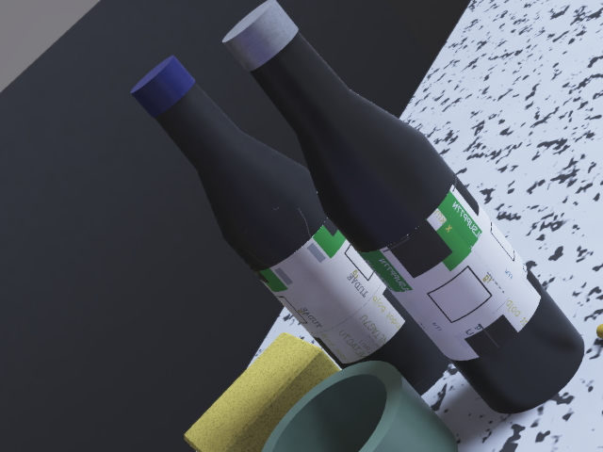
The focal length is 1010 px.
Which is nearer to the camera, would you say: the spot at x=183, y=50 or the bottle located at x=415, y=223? the bottle located at x=415, y=223
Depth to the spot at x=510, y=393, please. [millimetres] about 497 mm
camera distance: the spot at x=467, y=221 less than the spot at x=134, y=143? yes
